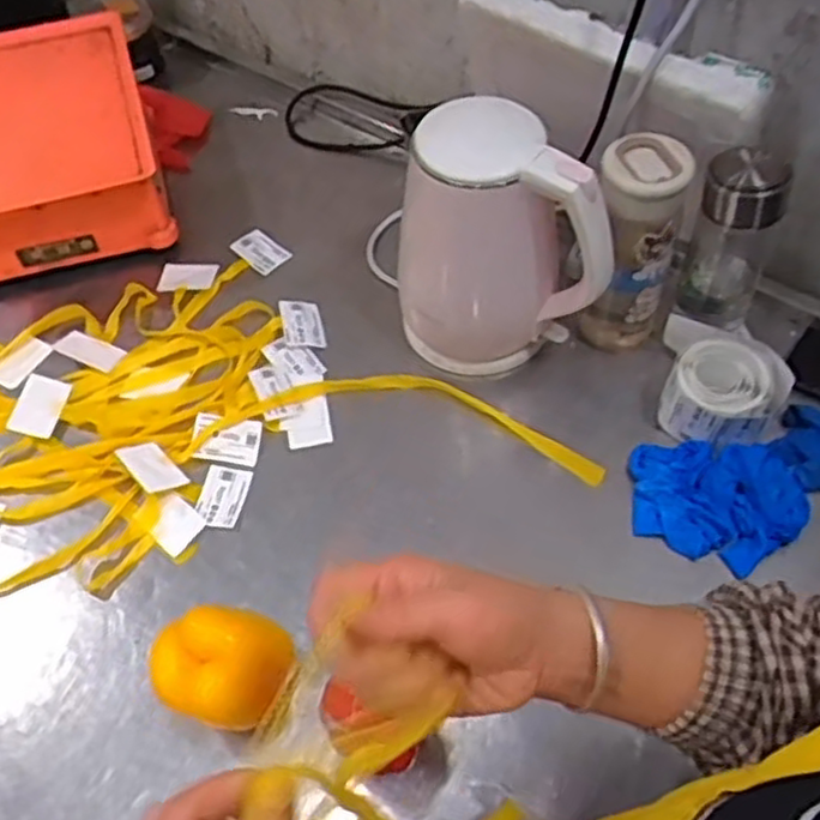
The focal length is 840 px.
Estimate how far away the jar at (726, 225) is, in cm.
72.4
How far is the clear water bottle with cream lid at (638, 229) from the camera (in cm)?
74.3
